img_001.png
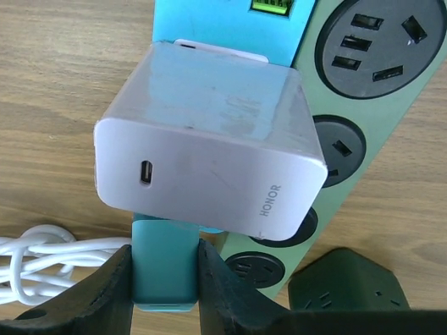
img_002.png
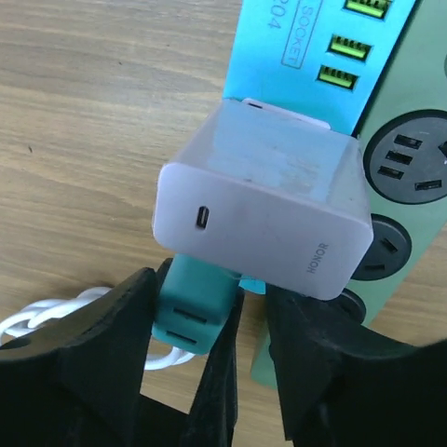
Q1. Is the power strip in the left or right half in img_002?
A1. Right.

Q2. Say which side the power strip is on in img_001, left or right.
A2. Right.

